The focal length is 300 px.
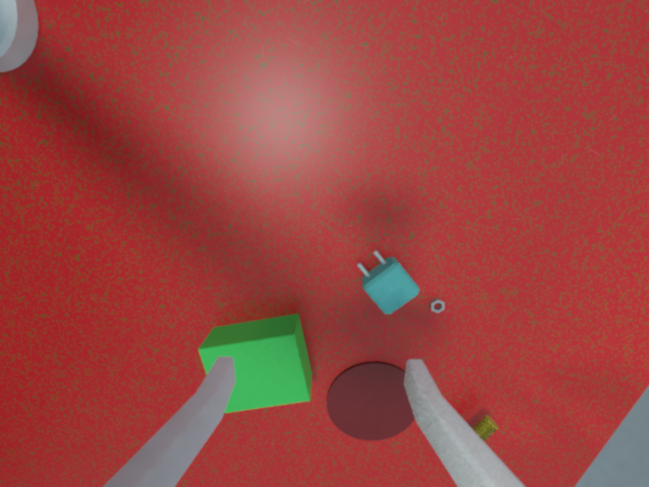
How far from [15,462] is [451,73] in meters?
0.642

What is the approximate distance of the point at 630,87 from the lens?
0.827 feet

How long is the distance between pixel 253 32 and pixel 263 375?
29.9cm

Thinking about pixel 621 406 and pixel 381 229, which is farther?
pixel 621 406

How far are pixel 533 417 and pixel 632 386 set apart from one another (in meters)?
0.108

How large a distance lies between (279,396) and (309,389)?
3.0cm

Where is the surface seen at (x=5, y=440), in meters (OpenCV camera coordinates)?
(-0.380, 0.235, 0.357)

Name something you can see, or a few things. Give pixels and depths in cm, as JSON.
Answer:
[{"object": "charger", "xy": [389, 284], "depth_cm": 27.2}, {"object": "coaster", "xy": [370, 402], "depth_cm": 33.2}, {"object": "nut", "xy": [438, 307], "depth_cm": 30.3}, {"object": "box", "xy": [262, 361], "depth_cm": 27.9}]

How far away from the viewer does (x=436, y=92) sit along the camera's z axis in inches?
10.01

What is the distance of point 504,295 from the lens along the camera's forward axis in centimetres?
30.2

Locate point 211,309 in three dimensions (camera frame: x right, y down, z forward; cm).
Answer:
(-11.7, 6.8, 30.9)

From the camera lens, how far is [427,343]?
1.040ft

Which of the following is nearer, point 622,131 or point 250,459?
point 622,131

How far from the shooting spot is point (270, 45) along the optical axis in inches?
9.70

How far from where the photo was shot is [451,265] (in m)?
0.294

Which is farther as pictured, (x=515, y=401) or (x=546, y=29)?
(x=515, y=401)

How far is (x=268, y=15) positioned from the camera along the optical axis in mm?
241

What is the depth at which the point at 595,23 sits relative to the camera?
9.46 inches
